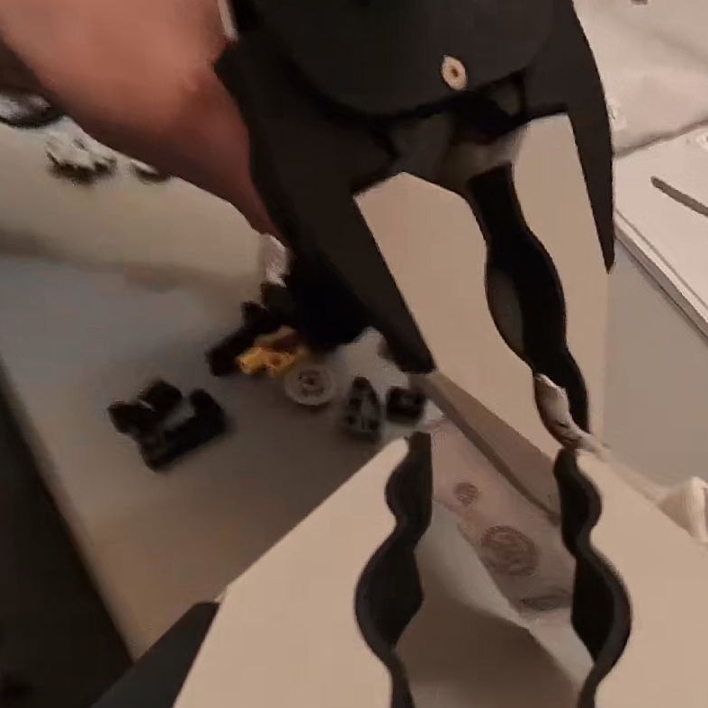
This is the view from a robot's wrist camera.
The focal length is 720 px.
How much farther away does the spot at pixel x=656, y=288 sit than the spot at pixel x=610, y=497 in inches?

8.9

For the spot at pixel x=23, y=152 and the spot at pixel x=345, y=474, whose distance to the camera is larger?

spot at pixel x=23, y=152

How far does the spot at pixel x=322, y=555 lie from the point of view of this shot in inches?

4.0

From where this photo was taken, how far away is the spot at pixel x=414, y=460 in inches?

5.0

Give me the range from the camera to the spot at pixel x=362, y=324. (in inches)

8.7

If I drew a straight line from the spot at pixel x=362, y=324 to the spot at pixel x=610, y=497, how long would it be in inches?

4.8

